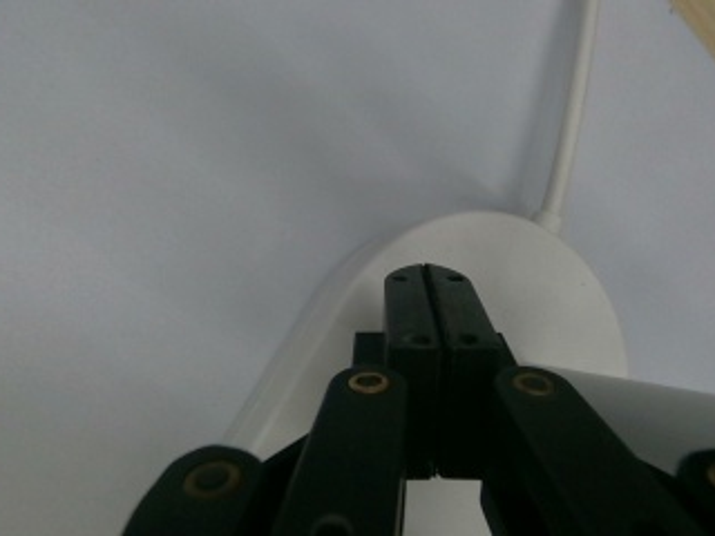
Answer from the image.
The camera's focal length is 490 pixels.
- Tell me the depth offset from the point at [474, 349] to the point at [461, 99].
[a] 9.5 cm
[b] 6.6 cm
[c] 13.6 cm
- a
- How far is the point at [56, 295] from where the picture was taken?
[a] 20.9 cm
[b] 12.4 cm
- b
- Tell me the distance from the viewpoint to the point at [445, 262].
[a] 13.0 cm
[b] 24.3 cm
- a
